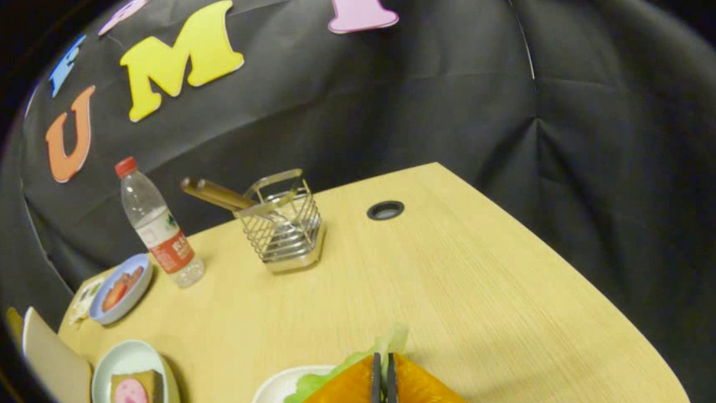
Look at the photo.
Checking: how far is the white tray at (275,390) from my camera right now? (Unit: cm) 15.1 cm
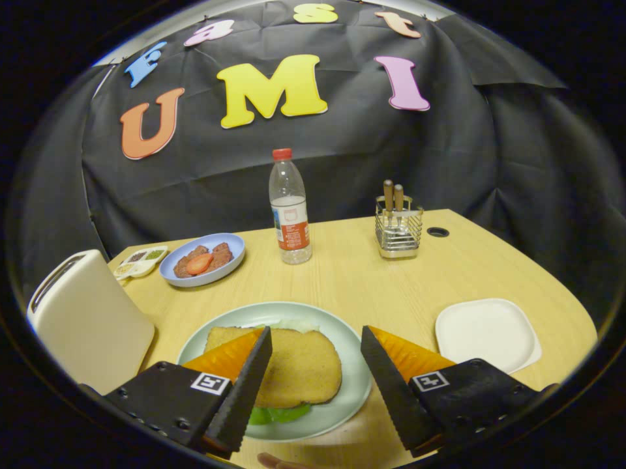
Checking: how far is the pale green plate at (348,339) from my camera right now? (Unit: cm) 18.5 cm
